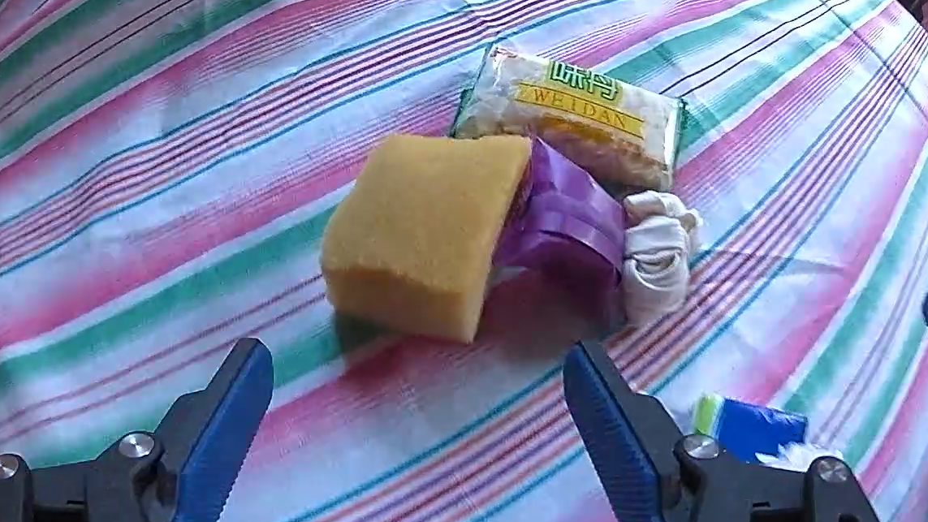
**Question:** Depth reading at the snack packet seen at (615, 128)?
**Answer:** 20.1 cm.

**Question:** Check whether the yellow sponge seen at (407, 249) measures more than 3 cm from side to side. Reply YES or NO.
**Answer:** YES.

